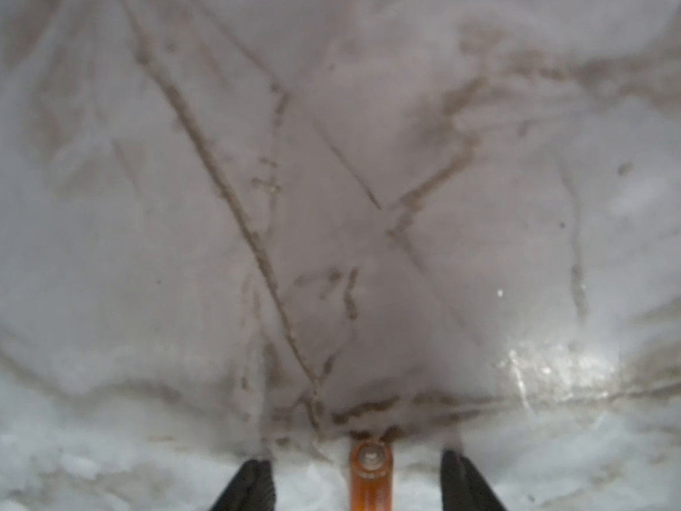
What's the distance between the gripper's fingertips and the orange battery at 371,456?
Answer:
1.0 centimetres
